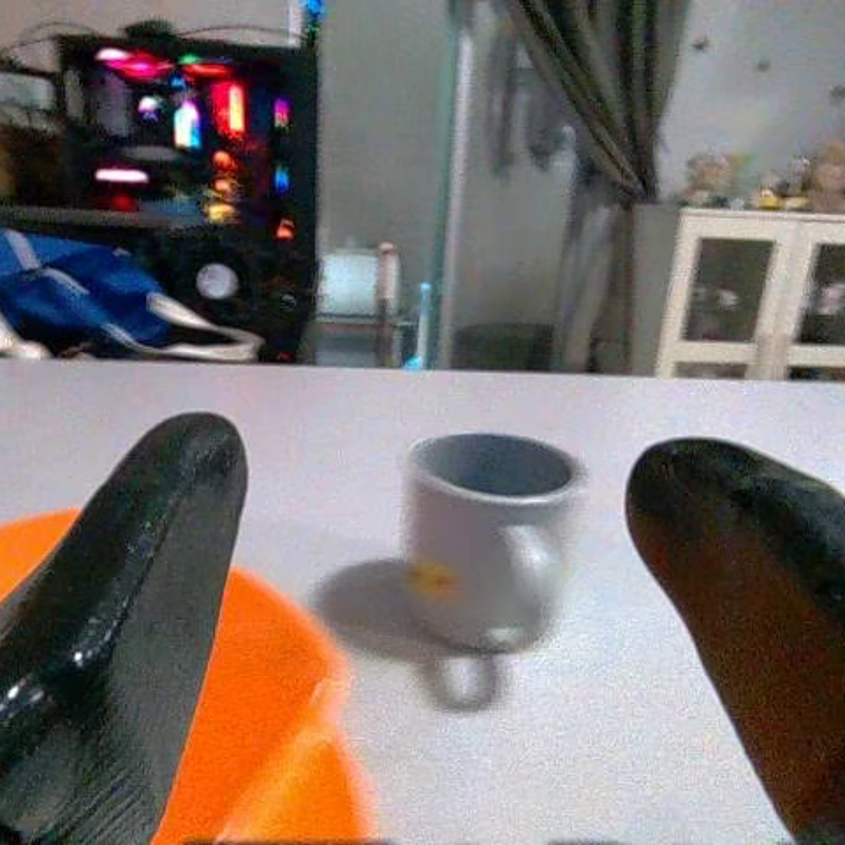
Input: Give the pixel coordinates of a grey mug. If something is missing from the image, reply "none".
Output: x=484, y=537
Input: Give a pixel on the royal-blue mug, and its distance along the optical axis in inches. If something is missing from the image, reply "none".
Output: none
